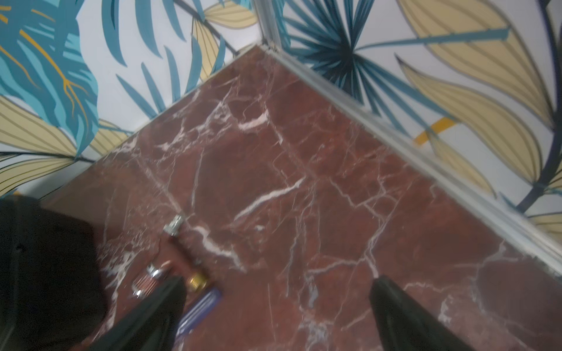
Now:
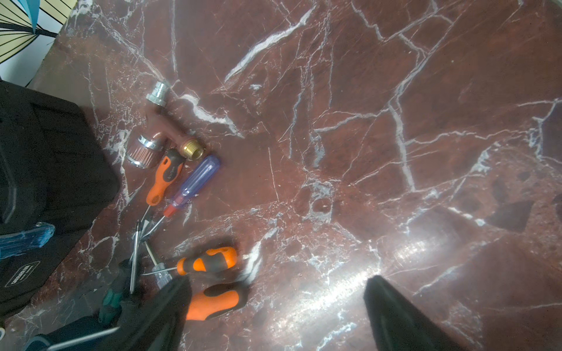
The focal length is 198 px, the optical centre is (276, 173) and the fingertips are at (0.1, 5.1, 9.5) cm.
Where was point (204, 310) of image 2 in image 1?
out of view
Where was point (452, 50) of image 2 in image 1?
[401, 220]
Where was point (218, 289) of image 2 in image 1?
out of view
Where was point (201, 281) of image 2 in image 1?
out of view
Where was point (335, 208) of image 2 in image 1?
out of view
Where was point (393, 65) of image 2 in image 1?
[363, 224]
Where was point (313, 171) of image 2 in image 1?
[308, 312]
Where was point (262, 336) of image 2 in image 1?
out of view
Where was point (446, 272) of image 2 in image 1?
out of view
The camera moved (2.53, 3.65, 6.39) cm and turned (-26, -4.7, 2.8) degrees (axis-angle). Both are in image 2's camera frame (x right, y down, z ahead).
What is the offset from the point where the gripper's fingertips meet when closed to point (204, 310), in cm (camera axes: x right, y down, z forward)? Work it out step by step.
In image 1: out of view, so can't triangulate
Estimated depth ~ 22.1 cm
Right of the camera ~ -8.0 cm
Down from the camera ~ 14.4 cm
Offset = (right, down, depth) - fingertips = (-8.0, 14.4, 22.1) - (0.1, 5.1, 9.5) = (-8.1, 9.3, 12.6) cm
Between the fingers? no
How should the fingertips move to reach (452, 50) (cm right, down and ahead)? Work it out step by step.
In image 1: (401, 220)
Lens distortion: small, but non-square pixels can throw off triangulation
Estimated depth ~ 17.8 cm
Right of the camera ~ 16.0 cm
Down from the camera ~ -10.3 cm
Offset = (right, down, depth) - fingertips = (16.0, -10.3, 17.8) - (0.1, 5.1, 9.5) = (15.9, -15.4, 8.3) cm
Between the fingers? no
